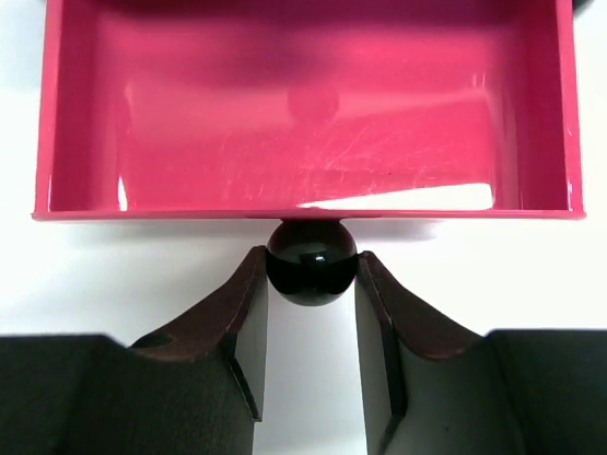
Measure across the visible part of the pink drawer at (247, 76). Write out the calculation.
True size ≈ 17.4 cm
Edge pixels: (42, 77), (574, 76)
Apparent size = √((574 − 42)² + (77 − 76)²) = 532 px
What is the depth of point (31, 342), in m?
0.033
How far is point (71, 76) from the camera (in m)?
0.141
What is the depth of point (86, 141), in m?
0.148
